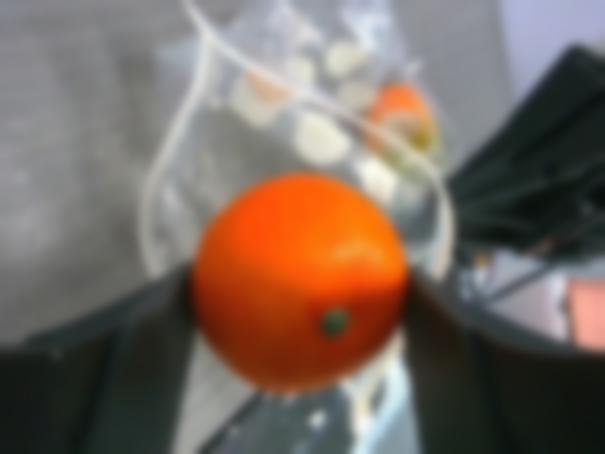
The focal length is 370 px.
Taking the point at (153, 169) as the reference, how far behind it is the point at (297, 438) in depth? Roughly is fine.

8 centimeters

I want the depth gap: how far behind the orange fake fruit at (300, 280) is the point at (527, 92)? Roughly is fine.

50 centimeters

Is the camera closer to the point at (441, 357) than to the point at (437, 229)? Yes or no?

yes

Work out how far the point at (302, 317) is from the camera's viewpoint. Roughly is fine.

11 centimeters

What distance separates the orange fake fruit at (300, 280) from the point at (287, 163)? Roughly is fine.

17 centimeters

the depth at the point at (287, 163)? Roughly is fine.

26 centimeters

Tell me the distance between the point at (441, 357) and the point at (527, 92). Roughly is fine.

67 centimeters

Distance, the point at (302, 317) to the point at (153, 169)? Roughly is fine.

13 centimeters

